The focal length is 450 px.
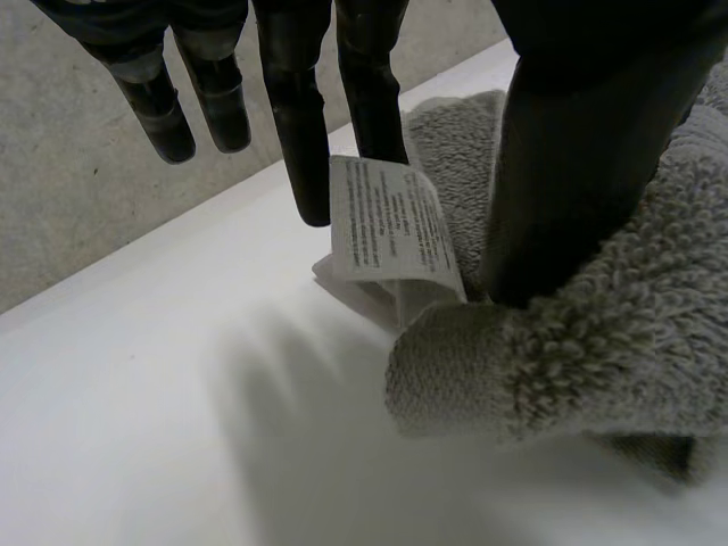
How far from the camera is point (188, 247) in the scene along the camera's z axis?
0.480 m

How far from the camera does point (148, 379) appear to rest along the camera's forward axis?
0.905 ft

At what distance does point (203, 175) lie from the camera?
0.636 m

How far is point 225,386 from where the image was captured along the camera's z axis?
245 mm

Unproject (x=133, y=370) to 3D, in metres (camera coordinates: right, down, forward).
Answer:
(-0.152, 0.062, 0.292)

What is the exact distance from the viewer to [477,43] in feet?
2.640

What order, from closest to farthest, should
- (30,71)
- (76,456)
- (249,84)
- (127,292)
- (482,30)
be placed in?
(76,456), (127,292), (30,71), (249,84), (482,30)

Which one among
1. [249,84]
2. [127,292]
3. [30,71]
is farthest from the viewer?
[249,84]

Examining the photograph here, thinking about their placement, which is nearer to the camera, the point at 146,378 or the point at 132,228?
the point at 146,378

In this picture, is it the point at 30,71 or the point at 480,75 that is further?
the point at 480,75

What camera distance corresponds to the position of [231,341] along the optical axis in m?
0.281

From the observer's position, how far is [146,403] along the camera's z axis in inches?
10.07

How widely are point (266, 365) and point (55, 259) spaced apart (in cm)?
48.2

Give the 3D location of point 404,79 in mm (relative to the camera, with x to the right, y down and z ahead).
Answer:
(66, -334, 752)

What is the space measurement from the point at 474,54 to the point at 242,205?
1.781 feet

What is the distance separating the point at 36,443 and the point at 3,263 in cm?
40.5

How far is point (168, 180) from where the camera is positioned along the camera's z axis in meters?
0.616

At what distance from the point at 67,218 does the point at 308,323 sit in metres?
0.472

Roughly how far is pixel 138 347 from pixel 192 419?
11.4 centimetres

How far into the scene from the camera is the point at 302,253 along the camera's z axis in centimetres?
35.8

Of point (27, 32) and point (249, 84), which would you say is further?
point (249, 84)

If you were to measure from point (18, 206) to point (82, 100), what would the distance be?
5.96 inches

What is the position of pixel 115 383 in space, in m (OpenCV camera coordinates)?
(-0.160, 0.069, 0.284)
